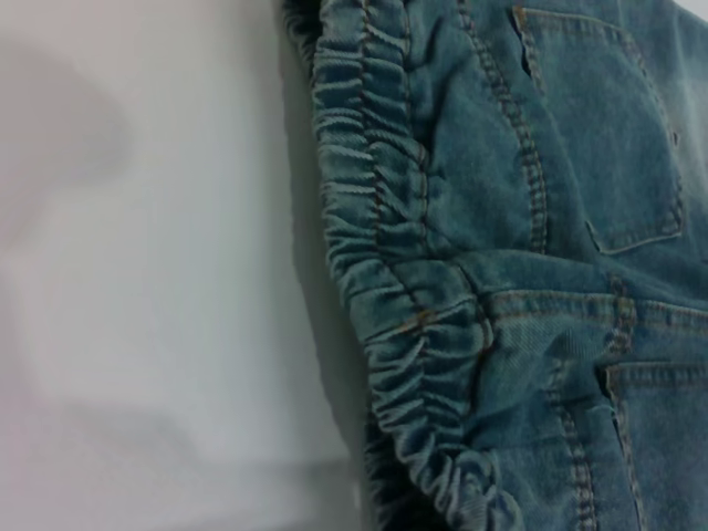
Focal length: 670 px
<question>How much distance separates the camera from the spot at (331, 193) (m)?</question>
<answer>0.234 meters.</answer>
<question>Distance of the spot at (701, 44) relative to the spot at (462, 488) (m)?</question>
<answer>0.394 meters.</answer>
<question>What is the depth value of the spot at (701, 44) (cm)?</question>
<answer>47.3 centimeters.</answer>
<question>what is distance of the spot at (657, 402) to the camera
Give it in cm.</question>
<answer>32.0 centimeters.</answer>
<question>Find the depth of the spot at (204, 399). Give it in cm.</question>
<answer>20.4 centimeters.</answer>
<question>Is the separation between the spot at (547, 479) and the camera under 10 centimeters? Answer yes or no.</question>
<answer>No.</answer>
